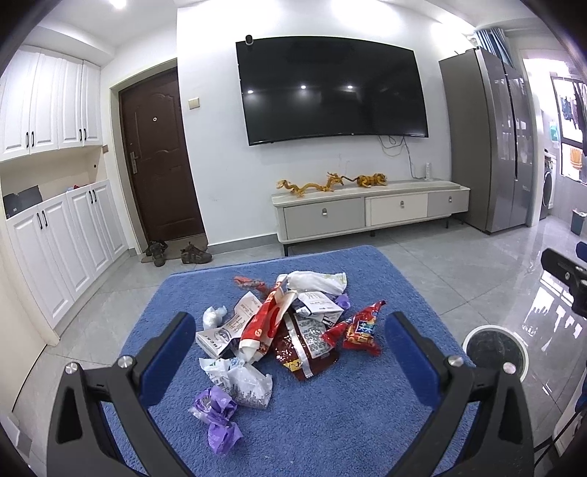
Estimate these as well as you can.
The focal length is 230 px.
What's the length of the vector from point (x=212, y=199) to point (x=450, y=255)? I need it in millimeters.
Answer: roughly 1849 millimeters
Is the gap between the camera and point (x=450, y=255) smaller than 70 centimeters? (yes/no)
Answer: no
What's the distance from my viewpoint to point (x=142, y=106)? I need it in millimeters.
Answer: roughly 1725 millimeters
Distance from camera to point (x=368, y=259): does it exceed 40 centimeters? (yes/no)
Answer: yes
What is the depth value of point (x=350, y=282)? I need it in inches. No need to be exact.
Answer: roughly 18 inches
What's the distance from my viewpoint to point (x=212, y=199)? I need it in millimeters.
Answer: roughly 1690 millimeters
